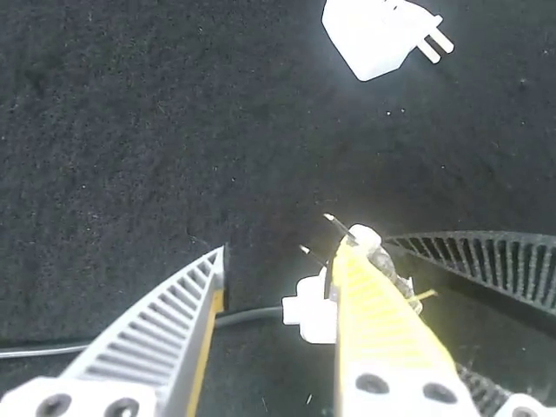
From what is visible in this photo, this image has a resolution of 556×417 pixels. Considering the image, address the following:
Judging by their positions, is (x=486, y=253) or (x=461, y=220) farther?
(x=461, y=220)

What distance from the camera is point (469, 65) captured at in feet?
0.780

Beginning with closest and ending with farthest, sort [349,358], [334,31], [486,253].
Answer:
[349,358], [486,253], [334,31]

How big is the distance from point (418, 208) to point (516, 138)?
78 millimetres

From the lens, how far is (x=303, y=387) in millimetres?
170

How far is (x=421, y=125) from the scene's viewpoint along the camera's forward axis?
0.721 feet

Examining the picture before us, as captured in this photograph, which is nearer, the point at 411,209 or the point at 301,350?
the point at 301,350

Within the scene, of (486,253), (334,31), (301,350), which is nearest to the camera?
(486,253)

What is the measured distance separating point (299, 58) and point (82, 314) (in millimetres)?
169

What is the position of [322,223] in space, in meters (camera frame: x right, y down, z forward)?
(0.027, 0.010, 0.194)

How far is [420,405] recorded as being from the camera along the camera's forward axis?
0.065 m

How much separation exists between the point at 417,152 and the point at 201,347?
0.163 m

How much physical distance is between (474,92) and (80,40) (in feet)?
0.727

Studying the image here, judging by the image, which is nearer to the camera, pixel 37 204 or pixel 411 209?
pixel 37 204

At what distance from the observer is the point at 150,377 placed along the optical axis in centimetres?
8.0

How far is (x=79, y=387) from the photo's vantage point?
0.240 feet

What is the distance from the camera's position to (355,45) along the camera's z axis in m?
0.214

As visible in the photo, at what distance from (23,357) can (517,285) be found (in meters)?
0.178

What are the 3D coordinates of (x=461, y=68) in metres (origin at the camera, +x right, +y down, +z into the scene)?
(0.115, -0.080, 0.236)

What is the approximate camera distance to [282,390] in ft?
0.554

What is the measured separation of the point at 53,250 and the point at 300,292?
11.0 centimetres

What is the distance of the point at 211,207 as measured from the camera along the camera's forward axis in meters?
0.189

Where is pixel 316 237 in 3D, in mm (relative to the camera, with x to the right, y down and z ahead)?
(24, 17, 191)
